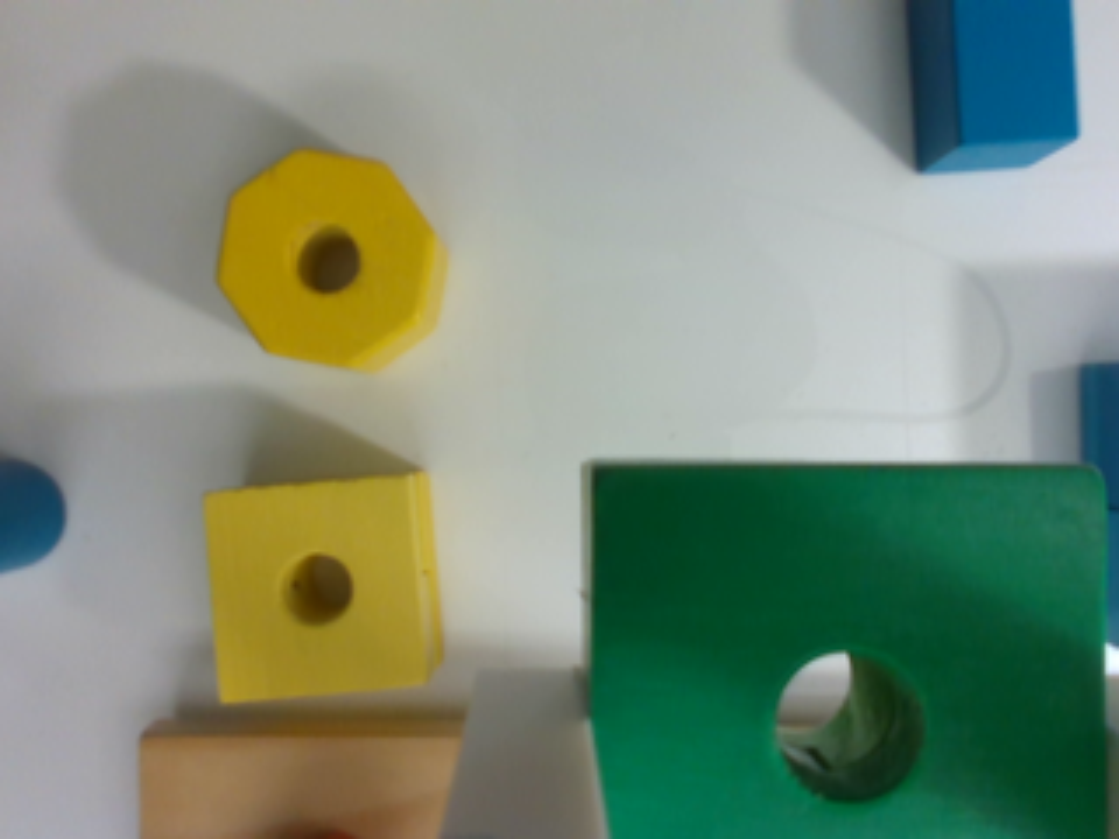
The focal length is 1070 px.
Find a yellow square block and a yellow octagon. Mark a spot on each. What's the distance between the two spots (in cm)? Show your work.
Yellow square block: pixel (323, 585), depth ≈ 28.2 cm
Yellow octagon: pixel (333, 267), depth ≈ 27.9 cm
Difference in the image plane ≈ 8.3 cm
Depth difference = 28.2 − 27.9 = 0.3 cm
Distance = √(difference in the image plane² + depth difference²) = √(8.3² + 0.3²) = 8.3 cm
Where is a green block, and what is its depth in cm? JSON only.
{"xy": [718, 613], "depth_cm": 5.7}
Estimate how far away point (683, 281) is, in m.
0.282
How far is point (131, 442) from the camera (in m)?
0.285
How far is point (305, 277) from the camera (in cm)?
26.4
